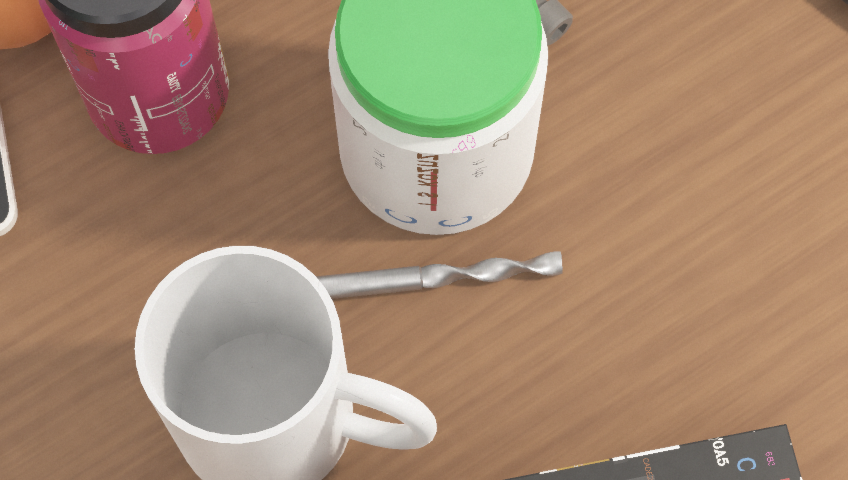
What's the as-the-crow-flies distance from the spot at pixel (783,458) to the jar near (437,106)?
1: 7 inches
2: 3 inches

1

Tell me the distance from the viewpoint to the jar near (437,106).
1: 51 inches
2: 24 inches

2

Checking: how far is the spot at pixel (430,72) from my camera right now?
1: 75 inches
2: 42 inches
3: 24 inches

3

